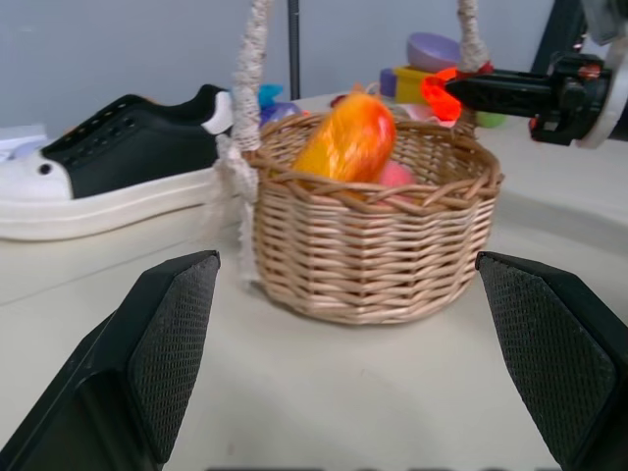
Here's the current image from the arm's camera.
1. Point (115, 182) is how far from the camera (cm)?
36.2
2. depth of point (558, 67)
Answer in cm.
26.5
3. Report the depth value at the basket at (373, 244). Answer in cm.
21.0
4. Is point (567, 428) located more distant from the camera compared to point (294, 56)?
no
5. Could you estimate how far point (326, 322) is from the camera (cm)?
26.9
